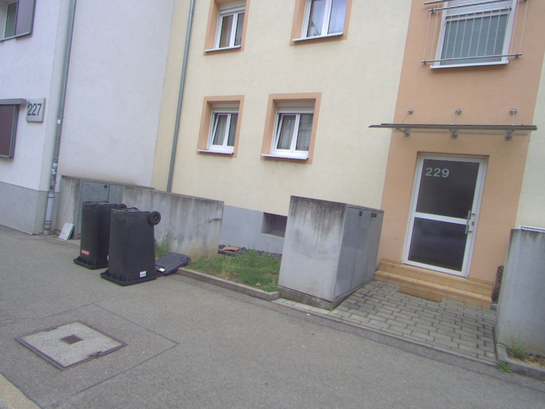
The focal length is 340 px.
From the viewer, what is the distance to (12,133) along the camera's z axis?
813 centimetres

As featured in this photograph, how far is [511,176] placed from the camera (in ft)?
18.2

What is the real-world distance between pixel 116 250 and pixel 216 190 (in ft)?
13.9

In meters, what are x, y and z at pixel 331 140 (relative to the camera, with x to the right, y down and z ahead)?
(1.27, -1.32, 7.23)

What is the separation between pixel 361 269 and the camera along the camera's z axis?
18.2ft

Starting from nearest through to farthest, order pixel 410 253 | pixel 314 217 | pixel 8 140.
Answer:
pixel 314 217, pixel 410 253, pixel 8 140

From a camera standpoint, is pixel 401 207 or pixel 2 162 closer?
pixel 401 207

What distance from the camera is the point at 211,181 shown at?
8.91 meters

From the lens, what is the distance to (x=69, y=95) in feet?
25.8

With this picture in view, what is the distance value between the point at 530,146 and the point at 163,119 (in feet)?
28.9

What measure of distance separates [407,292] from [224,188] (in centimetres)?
500

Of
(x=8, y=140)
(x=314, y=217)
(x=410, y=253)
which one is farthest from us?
(x=8, y=140)

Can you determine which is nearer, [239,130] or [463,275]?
[463,275]

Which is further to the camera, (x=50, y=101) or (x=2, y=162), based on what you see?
(x=2, y=162)

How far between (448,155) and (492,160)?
706 millimetres

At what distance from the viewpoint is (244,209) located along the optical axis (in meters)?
8.29

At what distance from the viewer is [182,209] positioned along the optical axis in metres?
6.10

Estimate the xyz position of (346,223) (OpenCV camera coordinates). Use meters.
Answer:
(0.94, 0.23, 4.30)

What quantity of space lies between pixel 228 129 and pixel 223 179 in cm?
139

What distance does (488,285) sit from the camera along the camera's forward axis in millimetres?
5543

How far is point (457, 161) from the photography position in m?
6.11

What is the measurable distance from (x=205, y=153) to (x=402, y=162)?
501 centimetres

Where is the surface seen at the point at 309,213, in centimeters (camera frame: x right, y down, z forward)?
(50, 12, 456)
